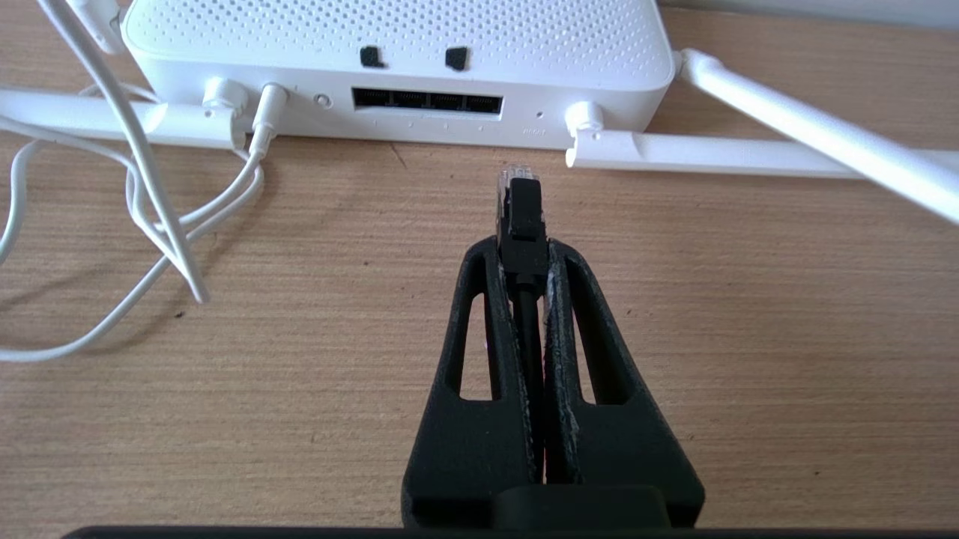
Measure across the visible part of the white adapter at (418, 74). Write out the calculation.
Physical size: about 18.7 cm
Edges: (144, 74), (674, 74)
Size in the image = 674 - 144 = 530 px
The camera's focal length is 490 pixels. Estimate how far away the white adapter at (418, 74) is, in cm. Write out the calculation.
Distance from the camera = focal length * physical size / size in the image = 490 * 18.7 / 530 = 17.3 cm
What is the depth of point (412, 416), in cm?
14.2
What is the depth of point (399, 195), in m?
0.18
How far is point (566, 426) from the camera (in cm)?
7.8
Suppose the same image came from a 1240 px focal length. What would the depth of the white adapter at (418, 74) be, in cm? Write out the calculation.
Distance from the camera = focal length * physical size / size in the image = 1240 * 18.7 / 530 = 43.8 cm
